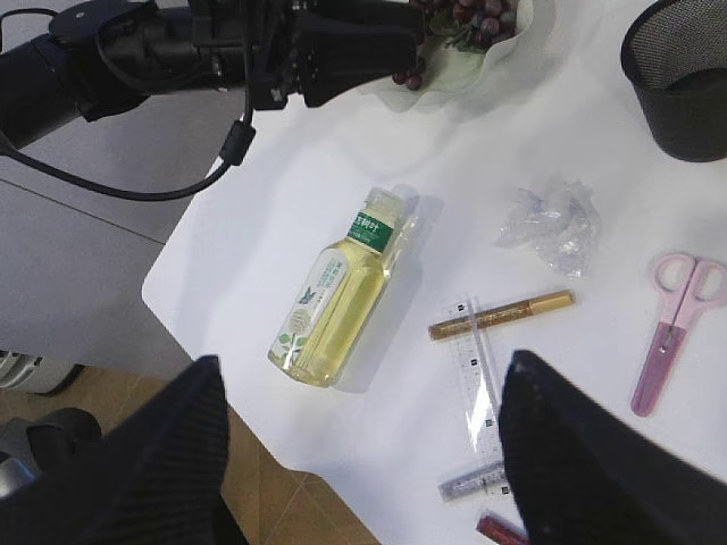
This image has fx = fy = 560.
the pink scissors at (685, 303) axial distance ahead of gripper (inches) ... 9.8
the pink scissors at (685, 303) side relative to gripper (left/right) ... right
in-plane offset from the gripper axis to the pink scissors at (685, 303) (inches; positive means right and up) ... 9.4, -5.1
